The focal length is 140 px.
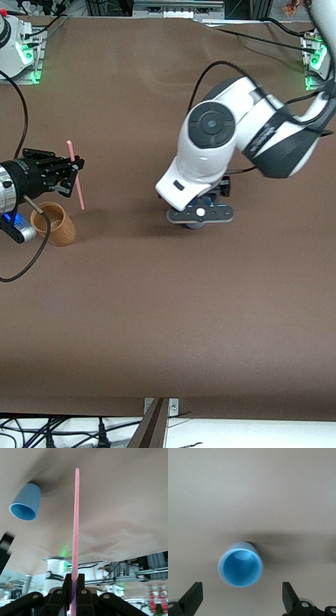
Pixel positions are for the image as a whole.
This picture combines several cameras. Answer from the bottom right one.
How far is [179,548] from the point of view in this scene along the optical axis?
344mm

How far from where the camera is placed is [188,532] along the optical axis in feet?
1.103

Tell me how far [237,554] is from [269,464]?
228 mm

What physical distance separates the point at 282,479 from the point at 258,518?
4.15 inches

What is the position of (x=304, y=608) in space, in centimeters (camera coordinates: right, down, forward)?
(3.9, 5.6, 9.9)

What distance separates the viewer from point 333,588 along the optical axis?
37.3cm

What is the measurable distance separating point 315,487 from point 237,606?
37.6 cm

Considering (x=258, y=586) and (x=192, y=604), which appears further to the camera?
(x=258, y=586)

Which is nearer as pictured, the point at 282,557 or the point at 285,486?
the point at 285,486

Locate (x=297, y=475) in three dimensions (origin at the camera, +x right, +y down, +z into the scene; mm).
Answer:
(105, -131, 313)

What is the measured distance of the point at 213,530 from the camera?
1.104 ft

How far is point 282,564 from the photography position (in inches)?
14.04

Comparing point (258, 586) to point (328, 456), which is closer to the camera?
point (328, 456)

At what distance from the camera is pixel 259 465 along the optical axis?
307 millimetres

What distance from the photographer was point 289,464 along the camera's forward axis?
0.307 m

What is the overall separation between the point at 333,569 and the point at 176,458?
1.552ft

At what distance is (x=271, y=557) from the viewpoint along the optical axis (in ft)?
1.155
